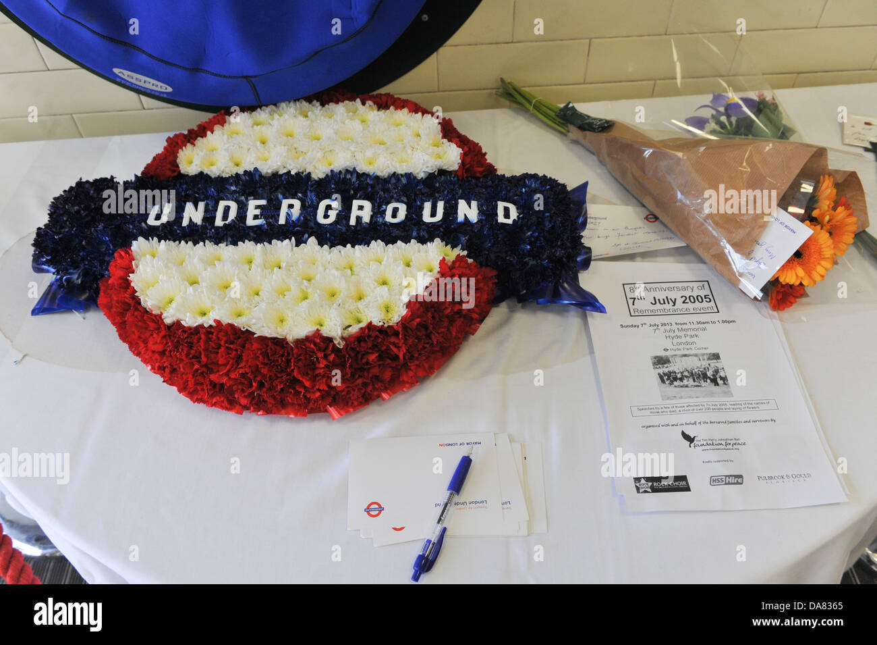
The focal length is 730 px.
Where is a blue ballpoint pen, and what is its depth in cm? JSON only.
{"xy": [441, 519], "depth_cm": 63.0}
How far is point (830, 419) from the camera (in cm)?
68.3
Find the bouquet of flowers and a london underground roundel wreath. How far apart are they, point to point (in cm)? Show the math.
Bouquet of flowers: pixel (731, 189), depth ≈ 76.0 cm
London underground roundel wreath: pixel (309, 250), depth ≈ 76.5 cm
Offset across the image ≈ 44.8 cm
Depth offset = 76.5 − 76.0 = 0.5 cm
Straight-line distance = √(offset across the image² + depth offset²) = √(44.8² + 0.5²) = 44.8 cm
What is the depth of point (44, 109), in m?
1.004
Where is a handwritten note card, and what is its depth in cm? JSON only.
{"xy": [625, 231], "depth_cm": 84.7}
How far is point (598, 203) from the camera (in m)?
0.889
